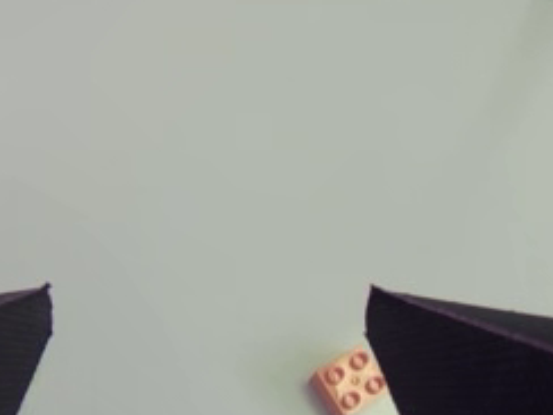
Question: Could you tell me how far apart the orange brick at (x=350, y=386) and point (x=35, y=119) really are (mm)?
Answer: About 288mm

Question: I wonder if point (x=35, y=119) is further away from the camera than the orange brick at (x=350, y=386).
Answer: Yep

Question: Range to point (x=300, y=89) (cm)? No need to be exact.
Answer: About 40cm

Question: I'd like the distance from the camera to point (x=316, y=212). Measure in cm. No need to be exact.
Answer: About 34cm

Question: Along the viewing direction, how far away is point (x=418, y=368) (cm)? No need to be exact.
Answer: About 9cm

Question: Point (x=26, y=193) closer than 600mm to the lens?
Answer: Yep

